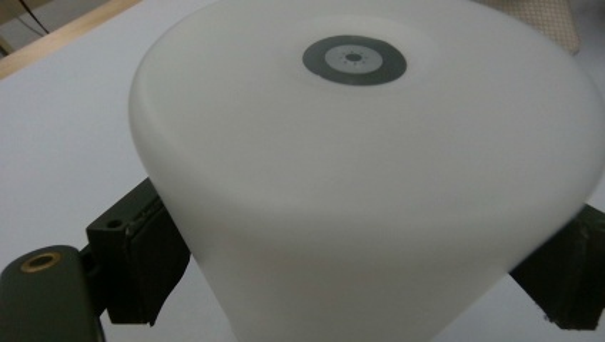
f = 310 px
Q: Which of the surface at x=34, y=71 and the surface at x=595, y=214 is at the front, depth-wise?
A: the surface at x=595, y=214
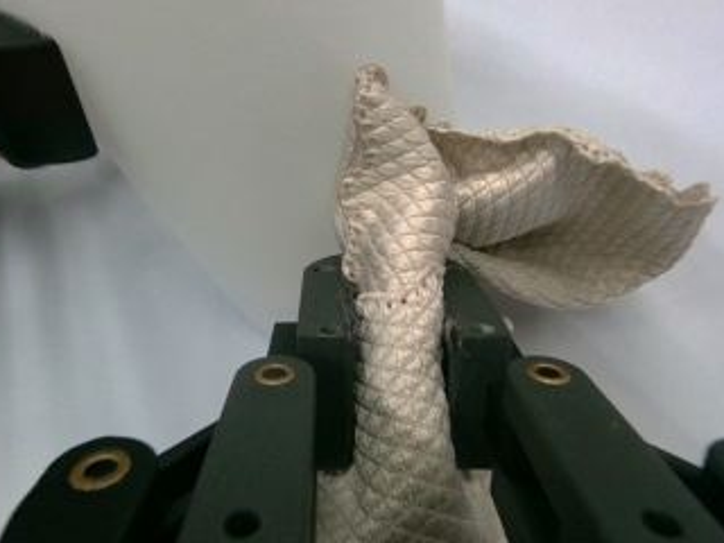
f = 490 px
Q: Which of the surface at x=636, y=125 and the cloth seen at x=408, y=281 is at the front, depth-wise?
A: the cloth seen at x=408, y=281
